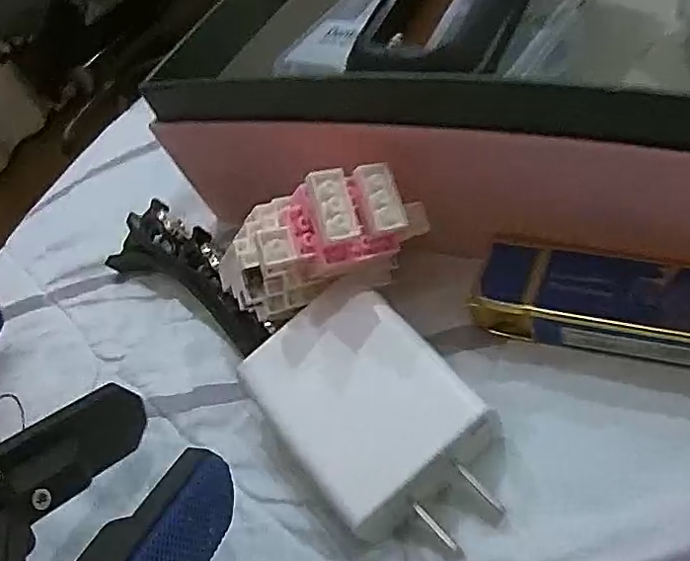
Input: depth check: pixel <252, 441> beyond pixel <625, 302>? Answer yes or no.
Output: Yes.
Input: Is the gap between the camera and pixel <100, 36> smaller than 130 cm? Answer yes or no.
Output: No.
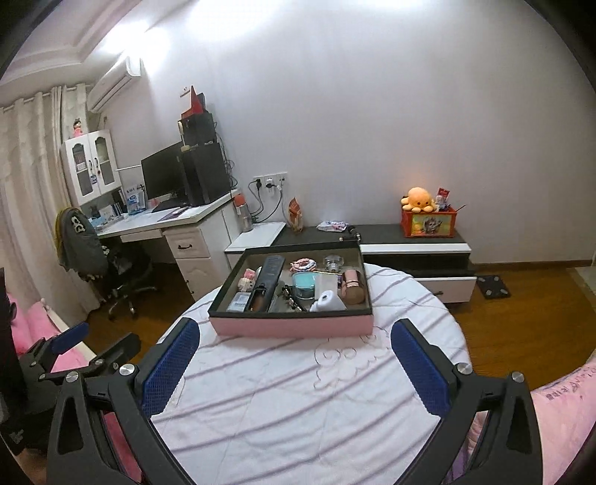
Input: depth check: pixel <292, 196> beyond pixel <176, 424>? Answer yes or no.
Output: Yes.
Input: Is the gap between the camera and pixel <363, 224> smaller than 300 cm? Answer yes or no.
Output: Yes.
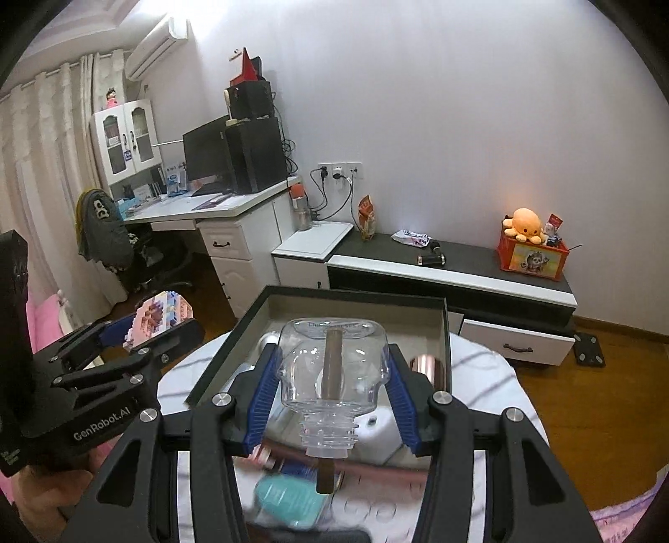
Input: depth check: pixel <485, 403> beyond pixel <145, 304>? Answer yes or no.
Output: Yes.
Input: Is the gap between the camera and pixel <356, 368> smaller than 8 cm? Answer yes or no.
Output: No.
